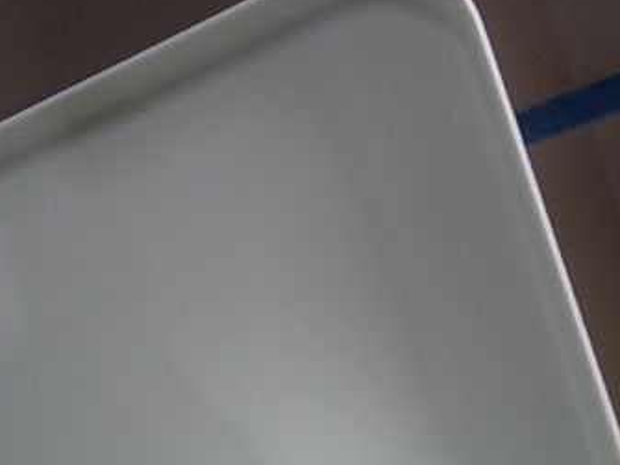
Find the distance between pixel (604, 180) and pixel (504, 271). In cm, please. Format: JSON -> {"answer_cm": 3.6}
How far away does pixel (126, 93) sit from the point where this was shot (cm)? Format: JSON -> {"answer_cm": 27.4}
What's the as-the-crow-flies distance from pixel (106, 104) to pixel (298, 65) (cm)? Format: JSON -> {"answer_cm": 6.5}
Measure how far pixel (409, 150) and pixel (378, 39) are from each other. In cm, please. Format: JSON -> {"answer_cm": 3.3}
